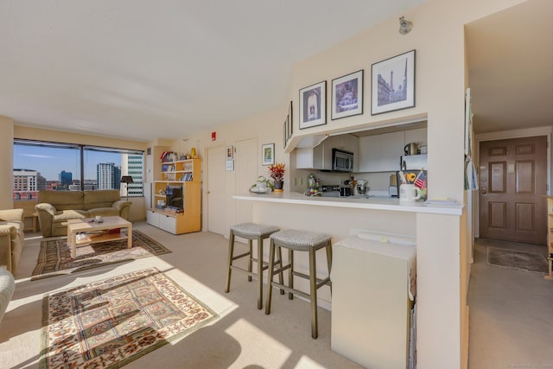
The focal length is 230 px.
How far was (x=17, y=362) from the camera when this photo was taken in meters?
1.47

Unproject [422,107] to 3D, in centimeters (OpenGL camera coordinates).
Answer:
(98, 51, -152)

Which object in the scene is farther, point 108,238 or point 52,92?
point 108,238

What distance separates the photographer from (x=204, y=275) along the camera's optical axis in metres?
2.85

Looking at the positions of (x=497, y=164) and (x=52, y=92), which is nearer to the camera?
(x=52, y=92)

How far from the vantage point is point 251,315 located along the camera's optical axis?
2.00 metres

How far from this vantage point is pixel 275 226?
2.41 meters

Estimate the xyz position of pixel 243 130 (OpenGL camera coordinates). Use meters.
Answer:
(-0.64, 1.05, -4.43)

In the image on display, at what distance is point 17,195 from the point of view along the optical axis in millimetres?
4977

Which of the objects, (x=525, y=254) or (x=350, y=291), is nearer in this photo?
(x=350, y=291)

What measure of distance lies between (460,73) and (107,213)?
21.3 ft

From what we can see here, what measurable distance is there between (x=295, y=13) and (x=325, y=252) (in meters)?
1.98

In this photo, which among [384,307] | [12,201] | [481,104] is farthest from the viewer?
[12,201]

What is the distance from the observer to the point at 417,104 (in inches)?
60.8

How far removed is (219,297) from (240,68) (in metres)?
2.39

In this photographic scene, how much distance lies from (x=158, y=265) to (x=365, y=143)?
424cm

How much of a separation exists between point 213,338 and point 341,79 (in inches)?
90.4

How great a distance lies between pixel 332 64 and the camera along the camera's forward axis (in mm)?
2047

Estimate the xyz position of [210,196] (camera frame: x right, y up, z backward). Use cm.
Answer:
(-153, -28, -529)

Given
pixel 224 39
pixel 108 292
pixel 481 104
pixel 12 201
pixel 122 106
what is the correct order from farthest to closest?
pixel 12 201, pixel 122 106, pixel 481 104, pixel 108 292, pixel 224 39

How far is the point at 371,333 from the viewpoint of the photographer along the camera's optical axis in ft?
4.69

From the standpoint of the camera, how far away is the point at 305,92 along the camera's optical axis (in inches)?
87.6

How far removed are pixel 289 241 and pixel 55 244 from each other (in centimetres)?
460
